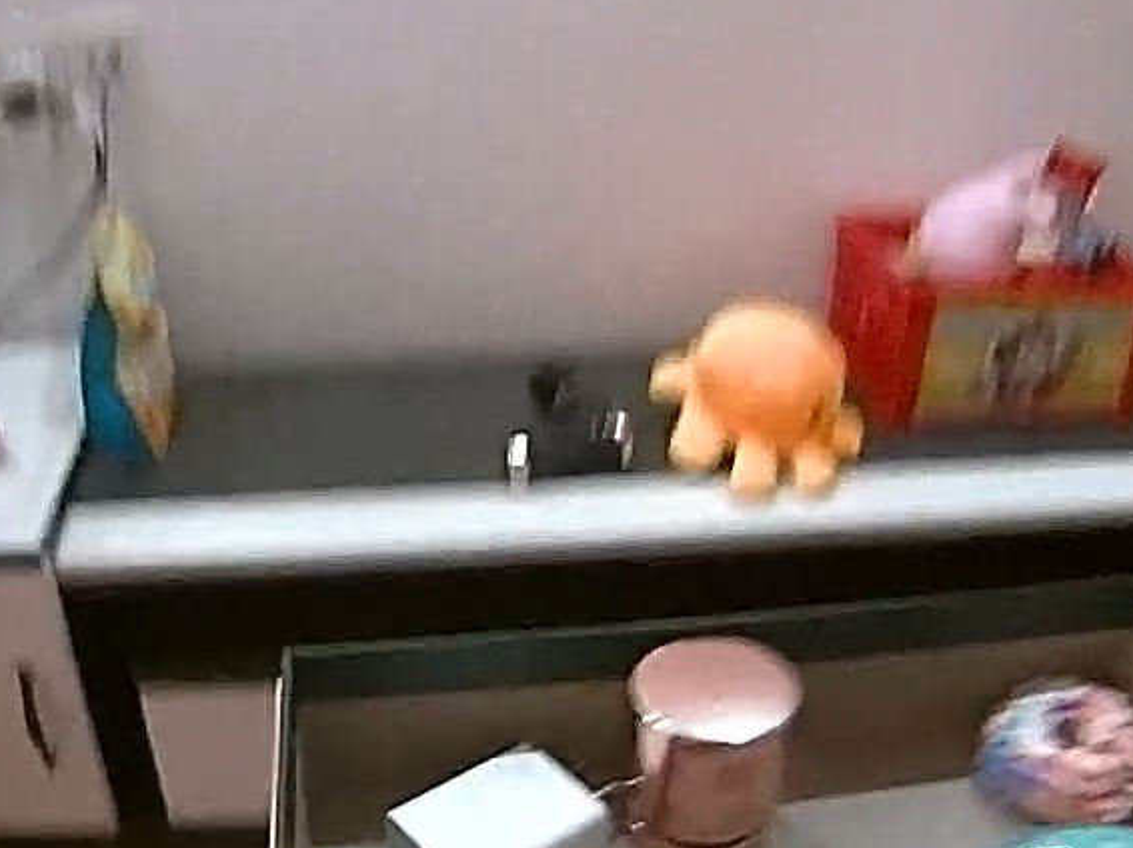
**Question:** Sweeping across the picture rightward, which of the white charger block at (x=501, y=839) or the colourful block toy gets touched last?
**Answer:** The colourful block toy.

**Question:** After rotating the frame by 180°, which direction from the white charger block at (x=501, y=839), left or right, would you look to find the pink metal cup?
**Answer:** Left.

**Question:** If the colourful block toy swapped spots with whatever lies at the centre of the frame, would the colourful block toy head left or right?
**Answer:** Left.

**Question:** Is `depth(the orange plush octopus) - depth(the pink metal cup)` positive or negative?
**Answer:** Positive.

